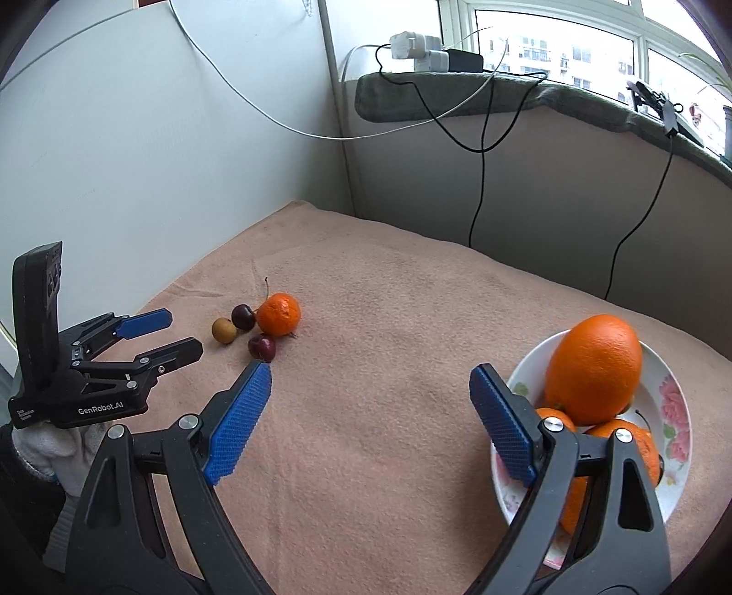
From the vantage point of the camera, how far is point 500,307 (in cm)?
23.5

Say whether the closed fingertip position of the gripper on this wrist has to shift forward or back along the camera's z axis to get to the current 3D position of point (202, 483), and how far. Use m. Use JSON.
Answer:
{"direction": "back", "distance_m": 0.083}

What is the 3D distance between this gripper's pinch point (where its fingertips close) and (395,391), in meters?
0.077

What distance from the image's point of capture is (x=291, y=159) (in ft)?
1.347

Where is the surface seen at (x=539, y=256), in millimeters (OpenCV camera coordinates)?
(259, -49, 370)

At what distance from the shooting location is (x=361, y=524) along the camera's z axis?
12.3 centimetres

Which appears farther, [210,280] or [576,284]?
[576,284]

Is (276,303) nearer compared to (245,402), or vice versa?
(245,402)

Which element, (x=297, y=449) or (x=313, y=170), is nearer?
(x=297, y=449)

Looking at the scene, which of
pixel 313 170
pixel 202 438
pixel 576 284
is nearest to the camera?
pixel 202 438

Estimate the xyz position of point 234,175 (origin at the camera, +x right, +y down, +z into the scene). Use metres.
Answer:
(-0.186, -0.159, 0.340)

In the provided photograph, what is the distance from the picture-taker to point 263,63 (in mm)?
287

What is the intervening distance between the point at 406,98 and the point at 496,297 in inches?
12.51

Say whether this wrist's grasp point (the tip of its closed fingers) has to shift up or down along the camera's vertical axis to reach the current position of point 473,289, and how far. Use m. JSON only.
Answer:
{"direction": "up", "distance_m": 0.036}

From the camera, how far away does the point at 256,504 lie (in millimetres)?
134

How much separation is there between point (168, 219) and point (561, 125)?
505 mm

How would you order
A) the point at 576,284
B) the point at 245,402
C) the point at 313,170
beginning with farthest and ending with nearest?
the point at 313,170
the point at 576,284
the point at 245,402

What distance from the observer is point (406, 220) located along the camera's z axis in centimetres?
50.0

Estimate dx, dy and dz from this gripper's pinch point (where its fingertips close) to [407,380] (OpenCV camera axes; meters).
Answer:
(0.028, 0.030, 0.069)

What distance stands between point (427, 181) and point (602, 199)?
273 mm

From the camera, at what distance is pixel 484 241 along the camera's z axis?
42.0cm

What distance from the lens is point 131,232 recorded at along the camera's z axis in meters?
0.242

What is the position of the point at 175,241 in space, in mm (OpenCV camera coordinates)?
(-250, -61, 300)

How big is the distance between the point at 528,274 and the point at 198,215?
1.330 ft

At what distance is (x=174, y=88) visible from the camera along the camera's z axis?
210 mm

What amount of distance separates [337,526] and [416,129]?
18.49 inches

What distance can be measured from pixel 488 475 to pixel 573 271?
0.343 m
